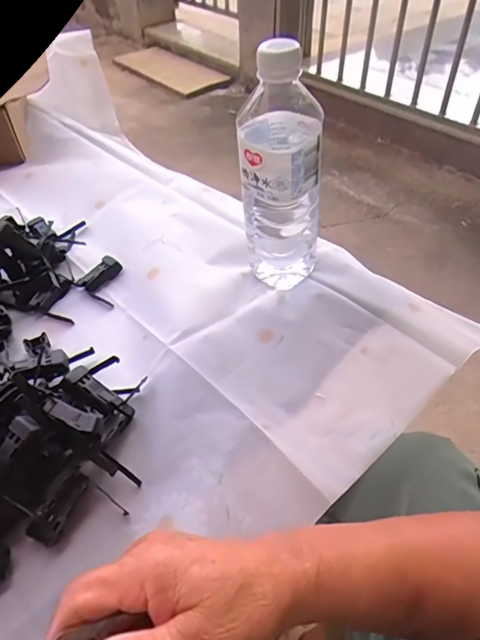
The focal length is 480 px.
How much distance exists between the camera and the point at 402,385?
391 mm

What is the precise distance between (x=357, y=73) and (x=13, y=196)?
1713 millimetres

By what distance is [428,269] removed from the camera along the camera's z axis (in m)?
1.34

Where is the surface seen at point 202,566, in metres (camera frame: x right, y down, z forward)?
(-0.018, 0.116, 0.224)

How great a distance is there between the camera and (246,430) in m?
0.35

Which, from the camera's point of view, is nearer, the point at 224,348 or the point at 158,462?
the point at 158,462

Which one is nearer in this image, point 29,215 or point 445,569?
point 445,569

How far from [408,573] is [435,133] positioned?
5.885 feet

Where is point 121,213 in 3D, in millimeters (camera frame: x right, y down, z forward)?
(-137, -123, 550)

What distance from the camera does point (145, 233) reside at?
1.707ft

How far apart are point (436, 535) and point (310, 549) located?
83mm

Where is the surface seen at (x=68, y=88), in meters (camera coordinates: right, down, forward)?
(-0.302, -0.407, 0.839)

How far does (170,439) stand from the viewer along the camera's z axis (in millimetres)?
362

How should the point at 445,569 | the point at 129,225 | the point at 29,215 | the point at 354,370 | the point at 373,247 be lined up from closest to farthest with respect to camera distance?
the point at 445,569 < the point at 354,370 < the point at 129,225 < the point at 29,215 < the point at 373,247

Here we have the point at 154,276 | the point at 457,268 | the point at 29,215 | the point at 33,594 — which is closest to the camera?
the point at 33,594

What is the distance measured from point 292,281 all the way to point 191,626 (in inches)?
13.21

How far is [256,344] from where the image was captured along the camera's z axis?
1.384 ft

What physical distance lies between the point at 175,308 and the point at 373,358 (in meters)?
0.18

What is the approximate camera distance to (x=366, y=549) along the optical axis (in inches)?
10.31

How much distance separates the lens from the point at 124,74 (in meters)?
2.51

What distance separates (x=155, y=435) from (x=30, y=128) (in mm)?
621

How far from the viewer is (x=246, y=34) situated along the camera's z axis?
2.17 meters
